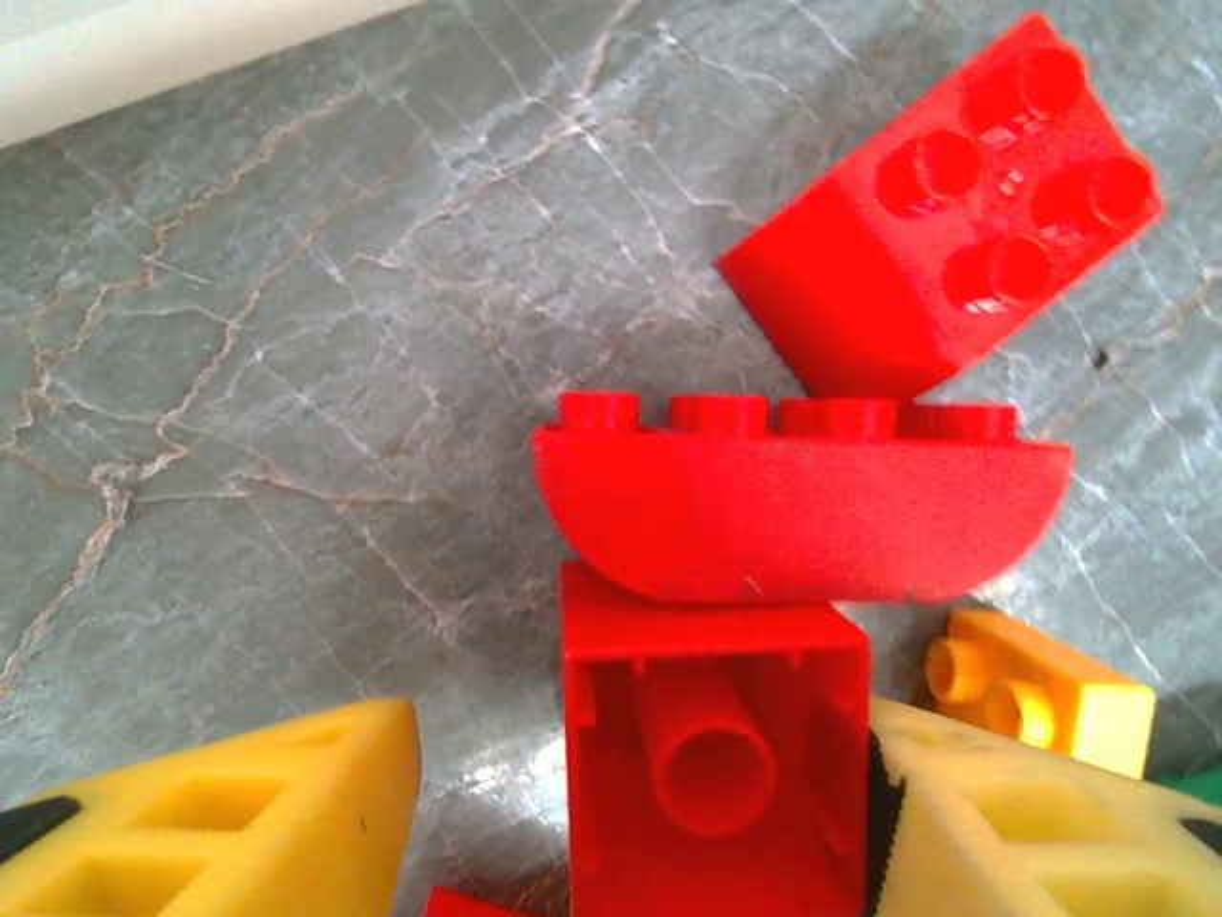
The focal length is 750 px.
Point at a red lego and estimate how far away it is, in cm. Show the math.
Pixel: (1003, 186)
Edges: (876, 137), (1023, 322)
Span in the image = √((1023 - 876)² + (322 - 137)²) = 236 px
True span ≈ 3.0 cm
Distance = focal length × true span / span in the image = 750 × 3.0 / 236 = 9.5 cm
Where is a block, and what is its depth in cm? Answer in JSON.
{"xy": [715, 721], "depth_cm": 7.4}
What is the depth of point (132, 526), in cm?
11.1
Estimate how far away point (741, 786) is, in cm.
7.6
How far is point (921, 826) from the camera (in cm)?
6.4
